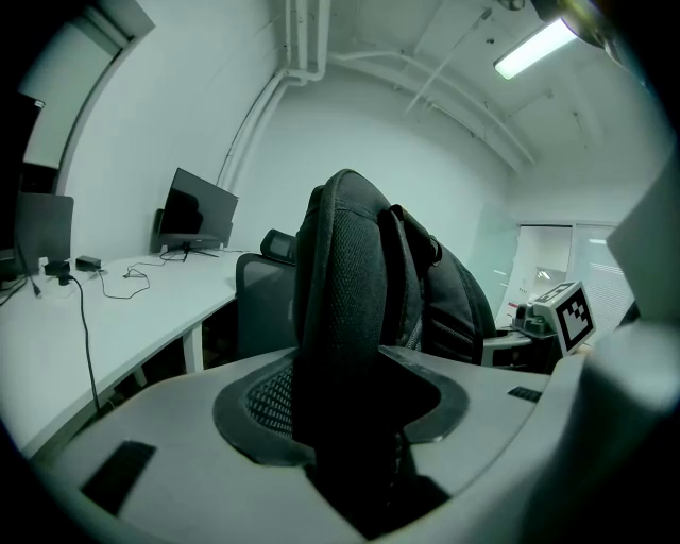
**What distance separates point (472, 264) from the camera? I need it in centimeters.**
about 219.6 centimeters

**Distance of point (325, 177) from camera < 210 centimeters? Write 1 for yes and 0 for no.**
1

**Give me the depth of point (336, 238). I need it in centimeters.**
about 9.8 centimeters

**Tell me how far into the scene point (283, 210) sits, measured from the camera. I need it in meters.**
about 1.598 meters

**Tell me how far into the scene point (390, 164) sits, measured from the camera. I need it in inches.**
about 69.0 inches

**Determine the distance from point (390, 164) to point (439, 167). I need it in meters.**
about 0.830 meters

